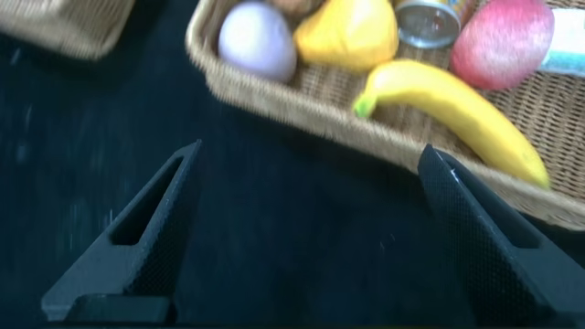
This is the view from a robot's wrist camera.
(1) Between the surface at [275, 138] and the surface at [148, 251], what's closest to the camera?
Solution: surface at [148, 251]
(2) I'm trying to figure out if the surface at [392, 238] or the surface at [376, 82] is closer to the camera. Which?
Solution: surface at [376, 82]
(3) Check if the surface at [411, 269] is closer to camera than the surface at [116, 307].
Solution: no
